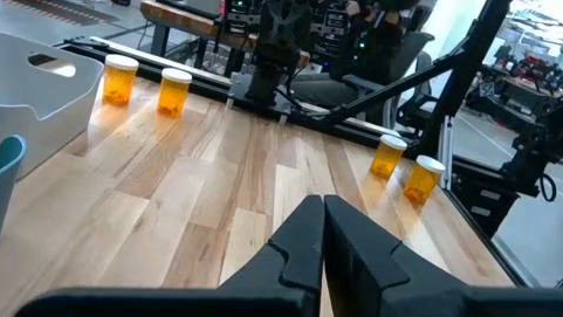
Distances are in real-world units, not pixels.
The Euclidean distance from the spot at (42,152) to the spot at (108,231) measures 0.12 m.
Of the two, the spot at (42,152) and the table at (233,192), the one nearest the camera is the spot at (42,152).
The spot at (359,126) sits 0.80 m from the camera.
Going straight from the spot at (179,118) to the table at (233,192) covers 0.21 m.
